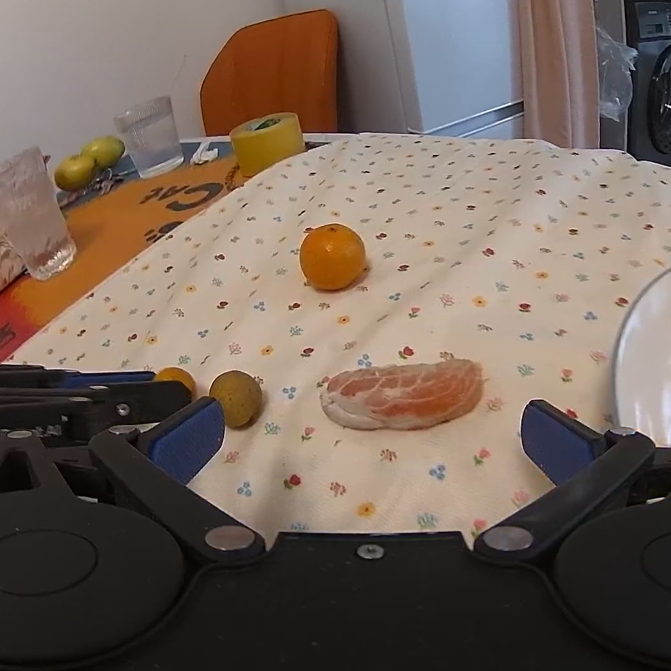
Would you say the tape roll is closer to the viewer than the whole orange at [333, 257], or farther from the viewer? farther
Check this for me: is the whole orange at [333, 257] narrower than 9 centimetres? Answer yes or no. yes
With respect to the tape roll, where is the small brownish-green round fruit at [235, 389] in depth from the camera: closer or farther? closer
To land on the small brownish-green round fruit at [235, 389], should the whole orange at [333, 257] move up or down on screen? down
